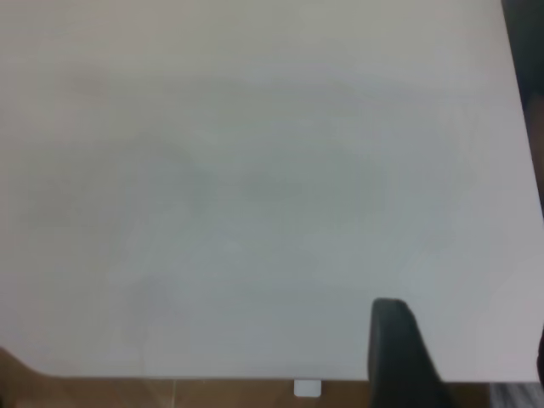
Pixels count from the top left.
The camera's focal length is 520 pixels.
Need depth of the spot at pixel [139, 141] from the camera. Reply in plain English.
It's about 0.459 m away.
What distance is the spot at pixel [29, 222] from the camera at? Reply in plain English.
I'd say 0.430 m.
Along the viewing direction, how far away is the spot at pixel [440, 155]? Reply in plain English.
The spot at pixel [440, 155] sits about 0.465 m away.
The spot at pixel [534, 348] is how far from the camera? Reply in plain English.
Roughly 0.408 m.
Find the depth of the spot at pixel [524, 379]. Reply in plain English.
Somewhere near 0.400 m.
